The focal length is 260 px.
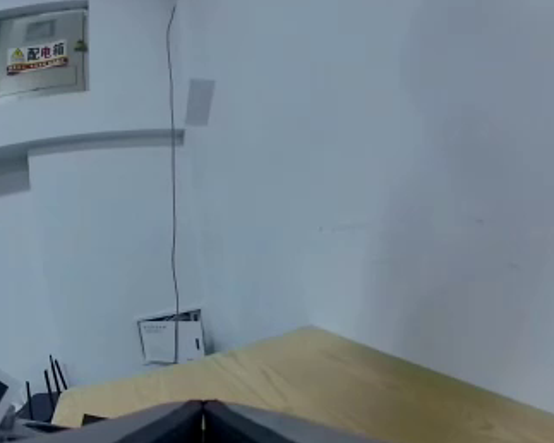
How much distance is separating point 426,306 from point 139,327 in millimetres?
995

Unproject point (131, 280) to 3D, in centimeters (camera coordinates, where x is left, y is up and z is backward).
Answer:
(58.1, -22.7, -90.7)

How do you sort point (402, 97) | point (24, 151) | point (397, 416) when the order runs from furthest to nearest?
1. point (24, 151)
2. point (402, 97)
3. point (397, 416)

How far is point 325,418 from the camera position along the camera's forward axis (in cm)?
29.5

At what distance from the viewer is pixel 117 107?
35.51 inches

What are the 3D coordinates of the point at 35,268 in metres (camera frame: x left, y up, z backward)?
(0.981, -0.154, -0.753)

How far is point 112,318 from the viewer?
843mm

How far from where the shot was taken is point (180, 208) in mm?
1060

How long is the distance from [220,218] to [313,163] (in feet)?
1.810

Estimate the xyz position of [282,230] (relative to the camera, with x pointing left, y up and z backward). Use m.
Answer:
(-0.015, -0.026, -0.743)

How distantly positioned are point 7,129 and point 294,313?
123.3 cm

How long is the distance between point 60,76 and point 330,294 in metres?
1.312

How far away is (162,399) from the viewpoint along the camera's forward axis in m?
0.321

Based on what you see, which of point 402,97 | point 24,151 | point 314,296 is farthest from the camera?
point 24,151

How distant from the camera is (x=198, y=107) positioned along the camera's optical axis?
1047mm

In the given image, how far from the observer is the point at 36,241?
2.540 feet

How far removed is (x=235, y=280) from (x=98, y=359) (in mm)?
676

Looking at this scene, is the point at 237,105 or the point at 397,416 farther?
the point at 237,105

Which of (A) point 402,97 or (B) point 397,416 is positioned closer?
(B) point 397,416

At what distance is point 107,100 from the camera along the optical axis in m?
0.882

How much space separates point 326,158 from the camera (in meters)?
0.592

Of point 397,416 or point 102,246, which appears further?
point 102,246

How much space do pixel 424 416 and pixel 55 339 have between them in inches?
46.44
